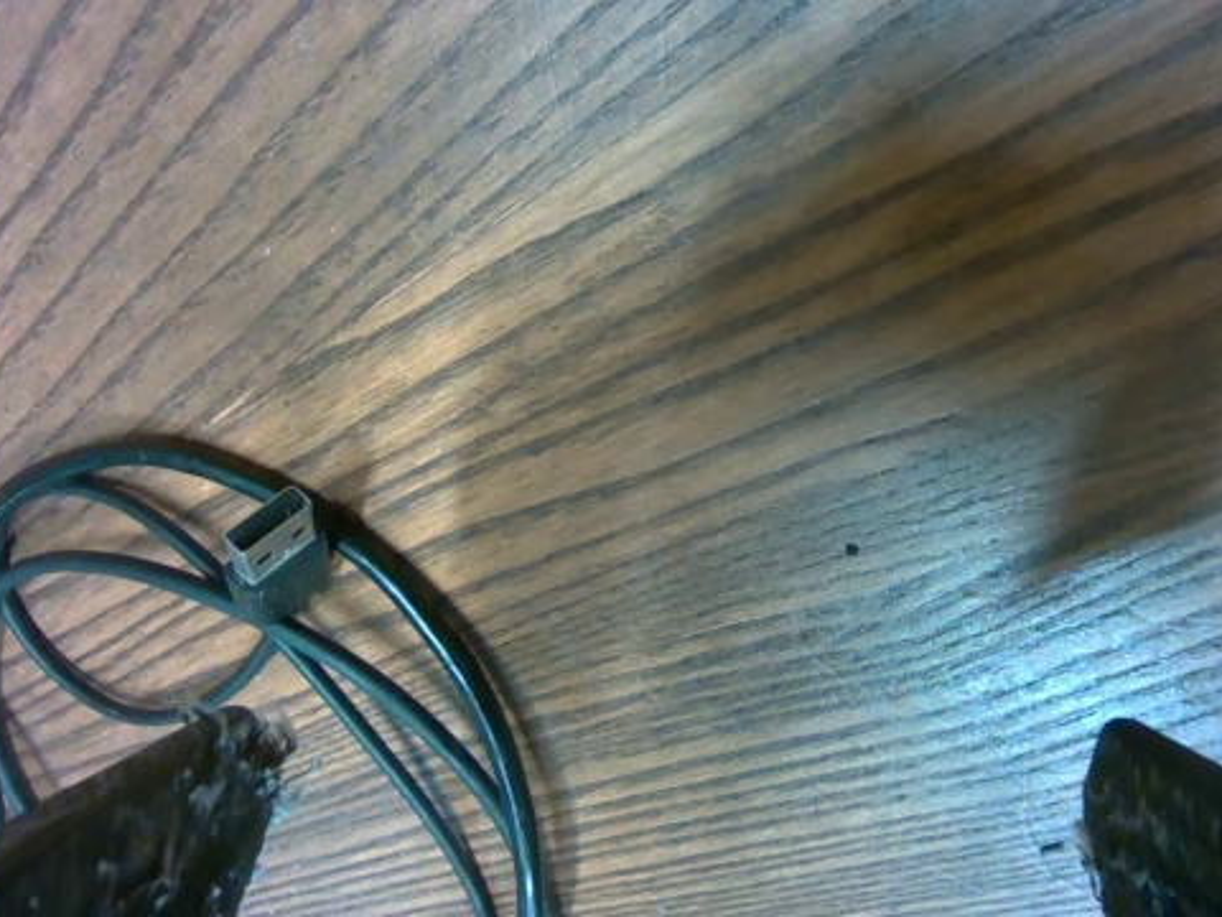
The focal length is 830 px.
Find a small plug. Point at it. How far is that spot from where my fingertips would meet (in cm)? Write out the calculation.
Where the fingertips would meet: at (688, 758), depth ≈ 9.5 cm
Small plug: at (276, 543), depth ≈ 13.9 cm
Forward = object depth - fingertip depth = 13.9 - 9.5 = 4.4 cm
Right of the fingertips ≈ -7.0 cm
Down from the fingertips ≈ -2.0 cm
Straight-line distance = √(forward² + right² + down²) = √(4.4² + (-7.0)² + (-2.0)²) = 8.5 cm
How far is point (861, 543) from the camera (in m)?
0.120
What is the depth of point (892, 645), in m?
0.125
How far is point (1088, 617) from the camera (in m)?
0.115
